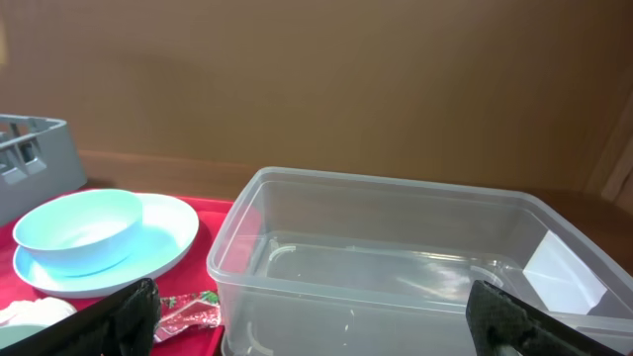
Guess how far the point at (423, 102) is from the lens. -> 563 mm
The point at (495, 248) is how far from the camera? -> 377 mm
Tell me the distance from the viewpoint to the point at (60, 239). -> 352 mm
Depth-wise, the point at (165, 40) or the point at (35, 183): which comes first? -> the point at (35, 183)
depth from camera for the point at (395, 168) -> 622 mm
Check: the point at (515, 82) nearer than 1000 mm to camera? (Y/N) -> Y
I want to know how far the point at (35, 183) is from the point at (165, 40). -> 296 mm
